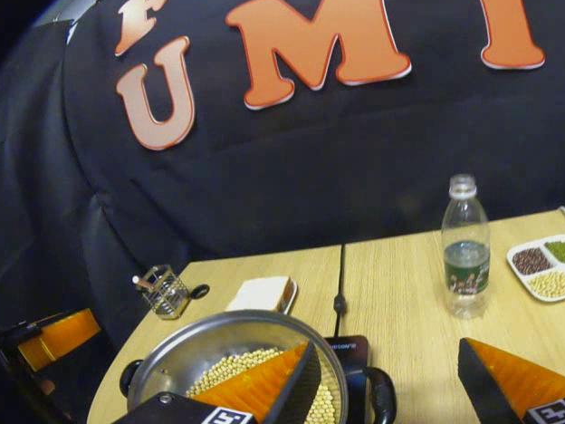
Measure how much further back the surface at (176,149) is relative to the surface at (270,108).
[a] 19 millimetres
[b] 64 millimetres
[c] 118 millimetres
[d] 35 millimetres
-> c
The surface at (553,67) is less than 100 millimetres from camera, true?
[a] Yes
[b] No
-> b
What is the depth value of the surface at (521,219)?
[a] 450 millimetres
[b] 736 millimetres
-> a
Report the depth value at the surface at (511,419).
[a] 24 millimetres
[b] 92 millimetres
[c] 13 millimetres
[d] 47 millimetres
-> d
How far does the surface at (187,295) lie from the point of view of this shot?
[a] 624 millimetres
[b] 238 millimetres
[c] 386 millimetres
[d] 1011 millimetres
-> a
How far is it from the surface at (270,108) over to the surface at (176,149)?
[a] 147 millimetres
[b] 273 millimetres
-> b
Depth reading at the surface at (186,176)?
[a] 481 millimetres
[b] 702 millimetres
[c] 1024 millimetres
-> b
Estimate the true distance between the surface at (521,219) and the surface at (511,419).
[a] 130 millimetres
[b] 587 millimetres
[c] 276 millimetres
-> b
